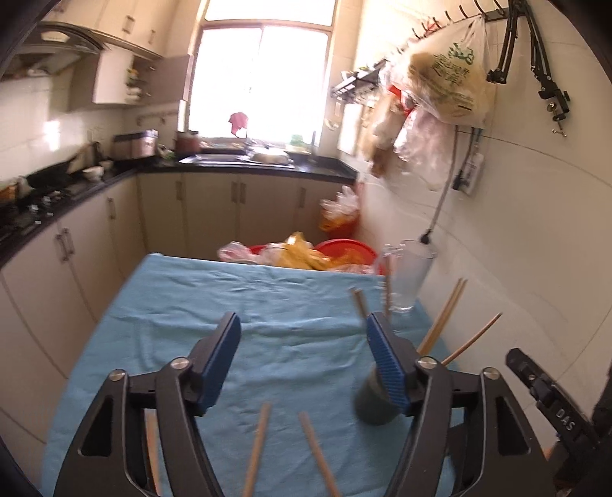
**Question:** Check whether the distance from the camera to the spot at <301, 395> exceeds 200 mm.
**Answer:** Yes

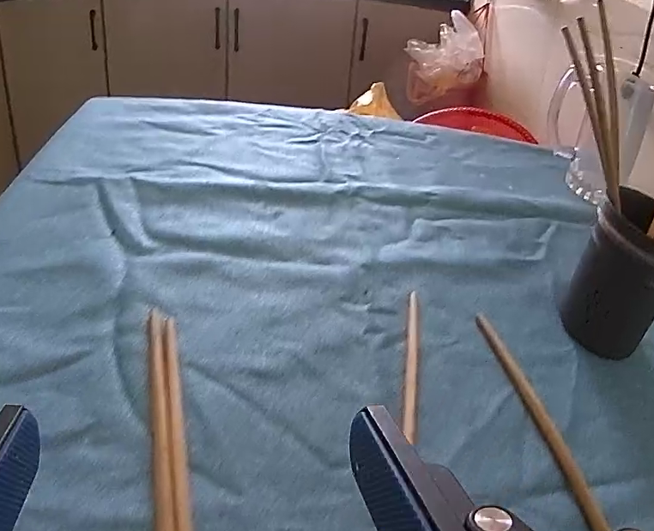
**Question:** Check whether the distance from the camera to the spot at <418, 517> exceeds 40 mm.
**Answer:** Yes

